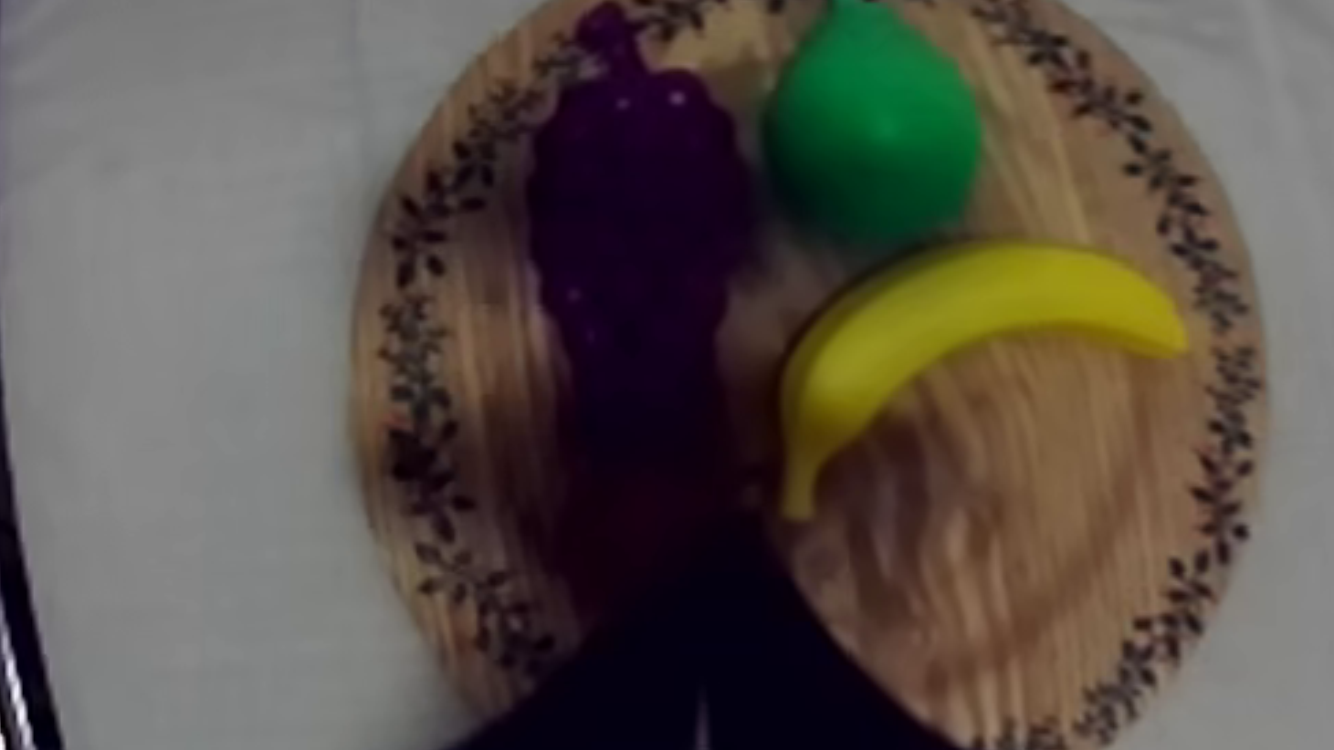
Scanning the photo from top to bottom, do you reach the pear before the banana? yes
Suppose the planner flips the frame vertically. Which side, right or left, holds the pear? right
